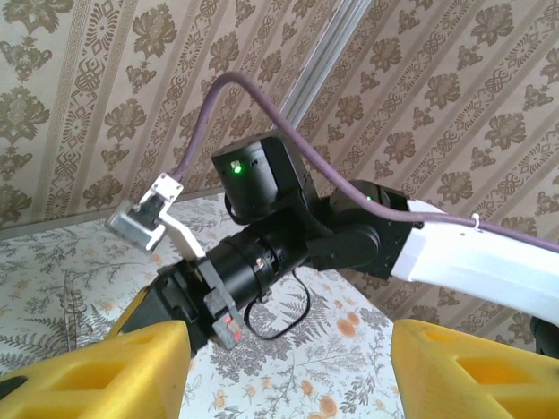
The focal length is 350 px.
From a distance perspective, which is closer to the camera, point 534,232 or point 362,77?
point 534,232

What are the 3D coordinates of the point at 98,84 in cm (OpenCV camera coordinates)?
(-23.2, -16.1, 44.8)

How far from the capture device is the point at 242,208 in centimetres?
29.3

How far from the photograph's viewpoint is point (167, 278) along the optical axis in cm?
26.0

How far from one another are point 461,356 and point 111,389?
67 millimetres

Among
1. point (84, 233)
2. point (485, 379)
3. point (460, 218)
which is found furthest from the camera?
point (84, 233)

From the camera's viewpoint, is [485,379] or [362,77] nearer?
[485,379]

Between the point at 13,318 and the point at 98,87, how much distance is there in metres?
0.291

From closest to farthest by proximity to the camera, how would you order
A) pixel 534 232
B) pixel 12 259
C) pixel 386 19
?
pixel 12 259 < pixel 534 232 < pixel 386 19

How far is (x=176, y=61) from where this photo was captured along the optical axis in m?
0.513

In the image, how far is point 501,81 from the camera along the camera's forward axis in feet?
2.080

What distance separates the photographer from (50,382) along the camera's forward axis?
64 millimetres

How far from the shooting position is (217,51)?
561 mm

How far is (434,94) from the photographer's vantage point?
694 mm

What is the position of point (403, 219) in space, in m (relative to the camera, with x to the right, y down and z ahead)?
(0.094, 0.008, 0.263)

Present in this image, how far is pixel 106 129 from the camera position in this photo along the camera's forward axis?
50.1 centimetres

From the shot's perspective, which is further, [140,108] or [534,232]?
[534,232]

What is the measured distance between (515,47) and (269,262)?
63.7 cm

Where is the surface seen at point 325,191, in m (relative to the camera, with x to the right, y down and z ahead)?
(0.113, -0.045, 0.854)

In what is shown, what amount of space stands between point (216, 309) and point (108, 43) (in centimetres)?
36.3

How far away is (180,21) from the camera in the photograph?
0.474m

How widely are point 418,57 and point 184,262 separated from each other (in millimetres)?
651

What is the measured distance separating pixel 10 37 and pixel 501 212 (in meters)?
0.792
